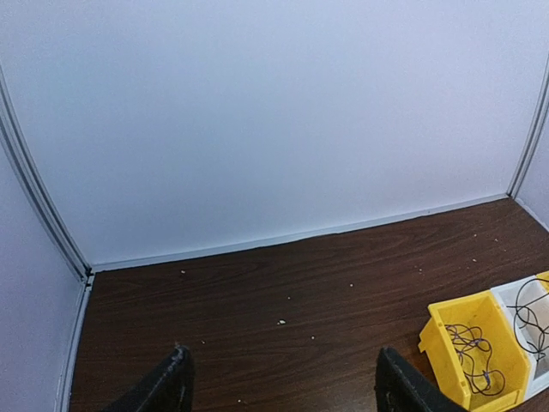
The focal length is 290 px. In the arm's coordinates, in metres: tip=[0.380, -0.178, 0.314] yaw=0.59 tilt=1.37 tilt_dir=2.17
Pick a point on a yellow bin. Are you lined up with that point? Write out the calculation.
Yellow bin: at (479, 309)
Where the gripper would land if lowered straight down: below the image
Offset right in the image ≈ 0.296 m
Offset up in the image ≈ 0.165 m
Image right, in the arm's axes = (cos(yaw), sin(yaw)) = (cos(0.59), sin(0.59)) = (0.831, 0.556)
Image up, in the arm's axes = (-sin(yaw), cos(yaw)) = (-0.556, 0.831)
Move = offset right · image right + offset up · image up = 0.296 · (0.831, 0.556) + 0.165 · (-0.556, 0.831) = (0.154, 0.302) m
Target = tip + move = (0.380, -0.178) + (0.154, 0.302) = (0.534, 0.124) m
Distance to move = √(0.154² + 0.302²) = 0.339 m
Lined up (within 0.02 m)? 0.339 ≥ 0.02, so no
